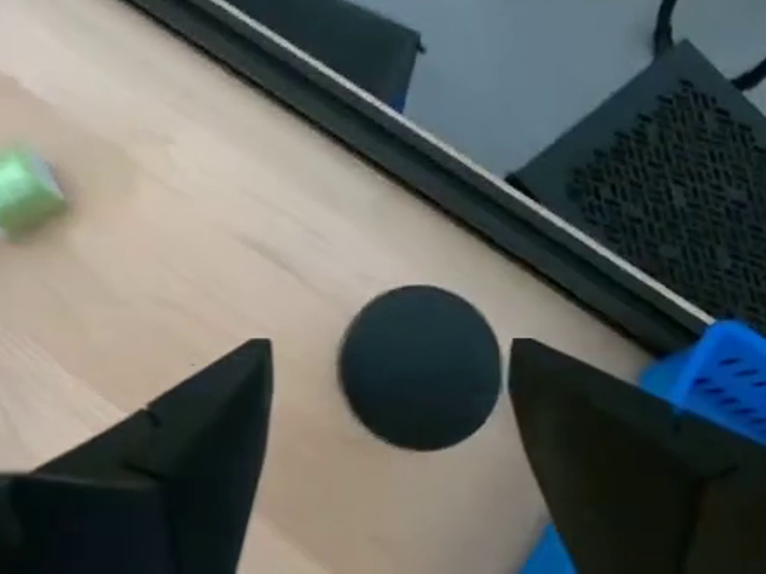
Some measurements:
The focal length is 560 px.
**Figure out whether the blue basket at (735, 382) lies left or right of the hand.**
right

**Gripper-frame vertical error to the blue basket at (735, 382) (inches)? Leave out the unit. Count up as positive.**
-2.7

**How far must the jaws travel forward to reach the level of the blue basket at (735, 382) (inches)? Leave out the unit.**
3.9

